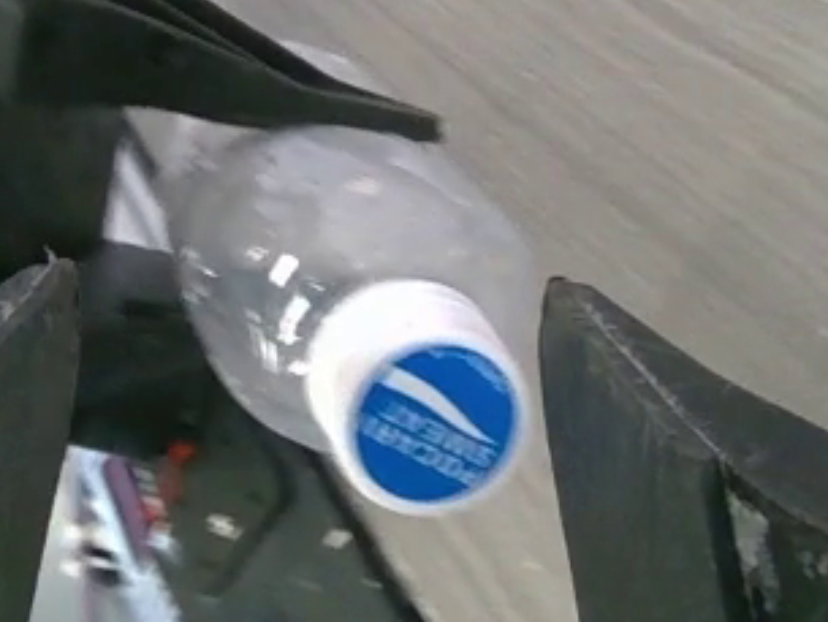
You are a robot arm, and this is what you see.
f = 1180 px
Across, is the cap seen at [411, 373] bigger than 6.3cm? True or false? false
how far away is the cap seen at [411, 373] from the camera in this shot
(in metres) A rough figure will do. 0.17m or so.
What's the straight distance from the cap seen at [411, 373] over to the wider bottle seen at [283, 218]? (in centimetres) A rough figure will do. ~6cm
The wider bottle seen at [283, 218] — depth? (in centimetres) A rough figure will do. 22cm, roughly.
